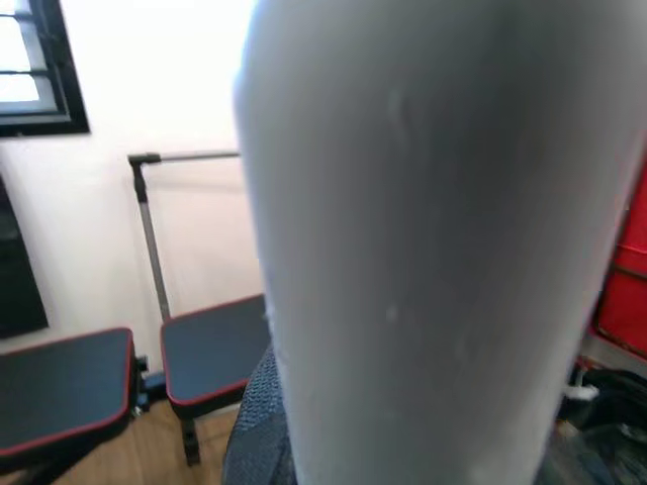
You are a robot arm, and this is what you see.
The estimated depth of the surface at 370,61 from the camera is 0.06 m.
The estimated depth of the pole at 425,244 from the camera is 0.07 m.
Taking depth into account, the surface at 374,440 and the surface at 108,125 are 1.07 m apart.
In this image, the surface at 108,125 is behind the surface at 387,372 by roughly 0.88 m.
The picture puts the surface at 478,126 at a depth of 0.06 m.
